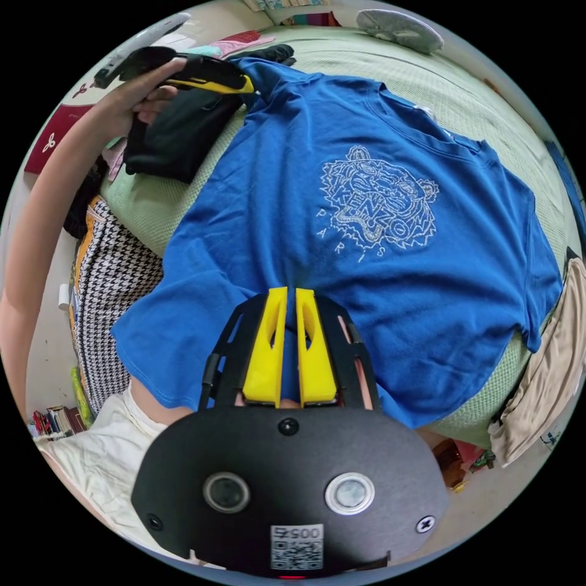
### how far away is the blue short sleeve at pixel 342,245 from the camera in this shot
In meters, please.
approximately 0.147 m

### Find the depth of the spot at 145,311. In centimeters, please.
approximately 13.2 cm

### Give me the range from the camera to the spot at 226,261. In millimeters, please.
approximately 177 mm

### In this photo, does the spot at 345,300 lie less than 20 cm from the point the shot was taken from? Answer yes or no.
yes

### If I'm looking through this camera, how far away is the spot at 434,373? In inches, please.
approximately 4.8 in

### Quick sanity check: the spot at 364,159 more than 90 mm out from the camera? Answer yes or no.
yes

